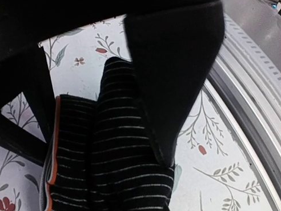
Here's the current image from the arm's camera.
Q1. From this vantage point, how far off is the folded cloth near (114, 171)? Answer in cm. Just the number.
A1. 8.7

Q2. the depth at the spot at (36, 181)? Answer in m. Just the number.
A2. 0.105

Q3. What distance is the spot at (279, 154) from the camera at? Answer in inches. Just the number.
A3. 6.4

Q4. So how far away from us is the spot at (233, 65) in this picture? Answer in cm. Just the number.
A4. 22.0

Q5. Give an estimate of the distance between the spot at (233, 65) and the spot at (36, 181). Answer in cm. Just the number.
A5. 23.5

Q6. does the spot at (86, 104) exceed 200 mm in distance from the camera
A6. no

